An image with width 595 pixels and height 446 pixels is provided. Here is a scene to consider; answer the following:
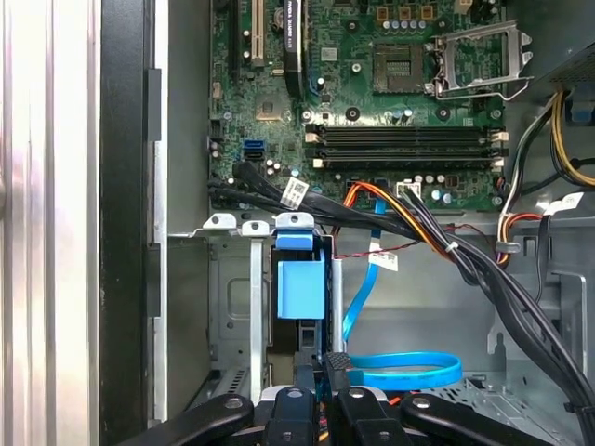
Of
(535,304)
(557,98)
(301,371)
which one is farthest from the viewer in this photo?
(557,98)

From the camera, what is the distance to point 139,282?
15.3 centimetres

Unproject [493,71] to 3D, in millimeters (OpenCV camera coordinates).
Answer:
(163, -129, 301)

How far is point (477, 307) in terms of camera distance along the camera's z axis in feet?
1.044

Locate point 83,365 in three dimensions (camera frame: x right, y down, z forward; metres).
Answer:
(-0.193, 0.126, 0.333)

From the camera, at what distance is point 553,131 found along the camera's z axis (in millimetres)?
279

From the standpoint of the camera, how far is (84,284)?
1.095 feet

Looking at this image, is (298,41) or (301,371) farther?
(298,41)

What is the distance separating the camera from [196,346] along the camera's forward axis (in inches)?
10.91

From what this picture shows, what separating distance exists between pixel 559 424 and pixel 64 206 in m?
0.424

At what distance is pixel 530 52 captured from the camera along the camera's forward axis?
0.897 ft

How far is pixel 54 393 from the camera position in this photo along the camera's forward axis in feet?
1.094

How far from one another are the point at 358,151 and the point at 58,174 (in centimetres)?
27.2

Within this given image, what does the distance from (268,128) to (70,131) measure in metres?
0.186

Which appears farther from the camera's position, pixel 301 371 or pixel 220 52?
pixel 220 52

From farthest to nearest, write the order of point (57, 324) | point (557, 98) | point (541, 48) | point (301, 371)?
point (57, 324), point (557, 98), point (541, 48), point (301, 371)

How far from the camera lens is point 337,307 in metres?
0.177

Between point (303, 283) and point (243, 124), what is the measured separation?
188mm

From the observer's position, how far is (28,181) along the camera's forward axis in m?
0.336

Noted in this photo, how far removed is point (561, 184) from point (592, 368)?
16.6 centimetres

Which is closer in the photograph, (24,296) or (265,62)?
(265,62)

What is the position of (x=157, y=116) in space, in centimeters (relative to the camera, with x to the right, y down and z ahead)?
(-6.0, -4.8, 15.9)

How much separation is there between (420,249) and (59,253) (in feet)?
1.067
